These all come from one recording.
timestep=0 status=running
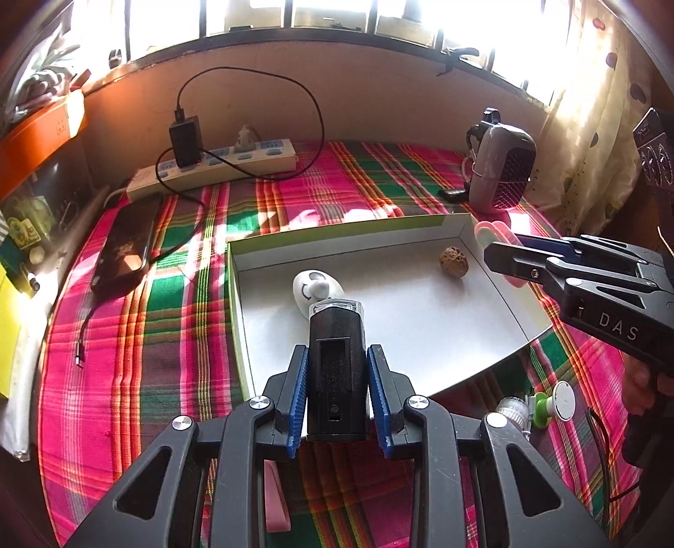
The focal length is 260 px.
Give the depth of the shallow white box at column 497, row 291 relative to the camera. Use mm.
About 227 millimetres.

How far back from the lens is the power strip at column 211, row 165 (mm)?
About 295 millimetres.

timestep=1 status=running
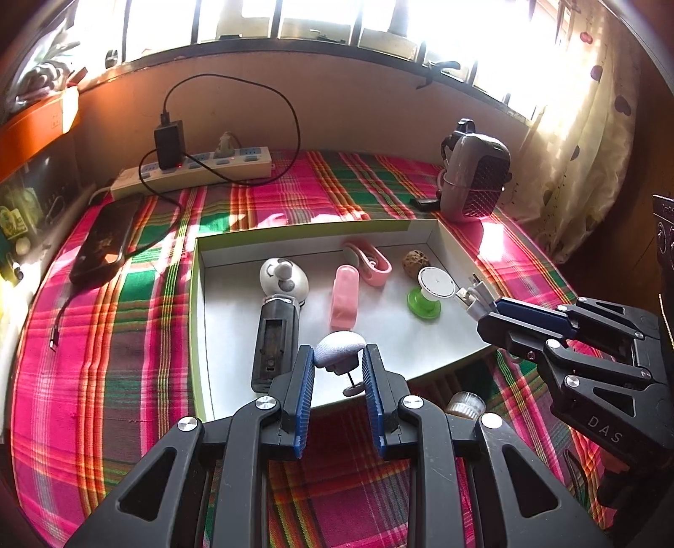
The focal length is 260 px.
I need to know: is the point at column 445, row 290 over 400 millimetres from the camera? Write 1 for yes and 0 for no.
0

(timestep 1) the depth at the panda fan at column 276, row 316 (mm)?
About 167 millimetres.

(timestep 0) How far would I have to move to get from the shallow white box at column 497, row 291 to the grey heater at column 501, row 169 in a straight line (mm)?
About 160 millimetres.

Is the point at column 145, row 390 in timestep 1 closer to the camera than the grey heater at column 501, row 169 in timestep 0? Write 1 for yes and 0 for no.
1

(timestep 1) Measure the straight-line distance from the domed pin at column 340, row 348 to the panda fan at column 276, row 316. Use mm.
About 70 millimetres.

